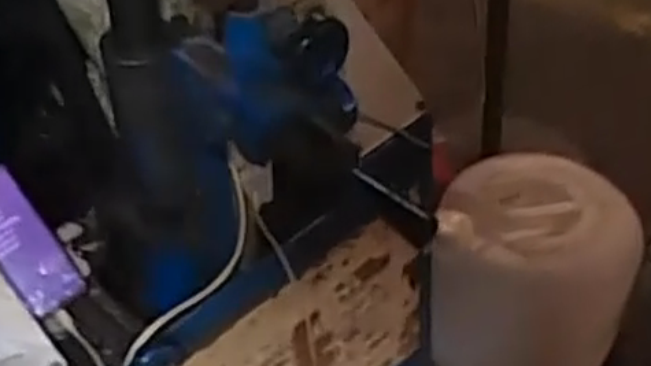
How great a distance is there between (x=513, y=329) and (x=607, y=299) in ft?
0.506

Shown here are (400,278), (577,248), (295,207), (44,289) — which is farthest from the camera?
(577,248)

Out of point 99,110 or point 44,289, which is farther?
point 99,110

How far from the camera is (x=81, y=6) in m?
0.996

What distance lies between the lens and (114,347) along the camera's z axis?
0.951 meters

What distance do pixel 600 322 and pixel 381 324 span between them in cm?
40.8

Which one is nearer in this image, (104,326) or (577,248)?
(104,326)

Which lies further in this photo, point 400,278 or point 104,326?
point 400,278

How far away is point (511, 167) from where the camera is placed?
1.575 metres

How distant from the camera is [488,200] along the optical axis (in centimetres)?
153.4

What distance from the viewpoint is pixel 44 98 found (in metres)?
1.128

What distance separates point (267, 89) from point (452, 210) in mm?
844

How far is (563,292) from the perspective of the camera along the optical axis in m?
1.455

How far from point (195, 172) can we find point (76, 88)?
212 millimetres

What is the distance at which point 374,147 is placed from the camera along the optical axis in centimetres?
112.6

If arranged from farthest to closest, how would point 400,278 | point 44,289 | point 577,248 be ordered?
point 577,248
point 400,278
point 44,289

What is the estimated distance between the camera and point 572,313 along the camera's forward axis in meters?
1.467

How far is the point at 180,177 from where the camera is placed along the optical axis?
101.5 centimetres

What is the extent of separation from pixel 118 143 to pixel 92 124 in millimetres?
46

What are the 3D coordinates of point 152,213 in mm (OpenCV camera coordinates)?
(-190, 33, 1042)

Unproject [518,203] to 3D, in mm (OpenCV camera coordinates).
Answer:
(306, 33, 1518)

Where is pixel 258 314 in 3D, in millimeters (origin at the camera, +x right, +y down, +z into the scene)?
(-74, 144, 1036)

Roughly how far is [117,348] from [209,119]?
30.4 centimetres
